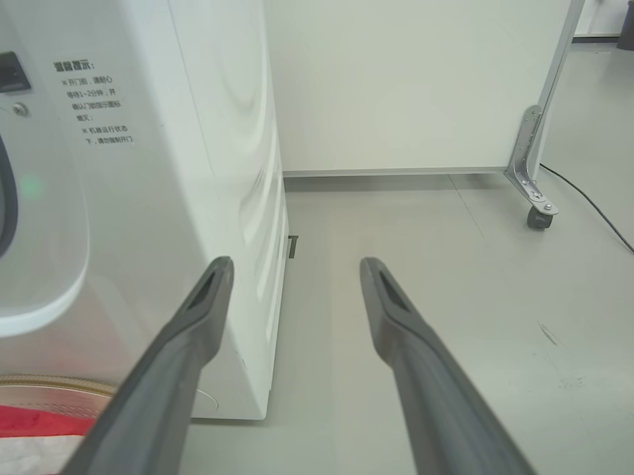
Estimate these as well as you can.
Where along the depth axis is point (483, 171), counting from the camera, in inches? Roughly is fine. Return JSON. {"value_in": 34}
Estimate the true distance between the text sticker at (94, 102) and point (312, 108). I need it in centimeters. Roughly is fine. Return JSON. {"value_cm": 65}
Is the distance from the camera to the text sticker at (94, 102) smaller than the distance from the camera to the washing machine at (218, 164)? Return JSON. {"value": true}
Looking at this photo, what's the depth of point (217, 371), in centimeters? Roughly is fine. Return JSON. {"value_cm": 33}
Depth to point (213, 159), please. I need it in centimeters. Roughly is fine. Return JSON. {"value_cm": 24}
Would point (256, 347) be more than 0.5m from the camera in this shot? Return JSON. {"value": false}
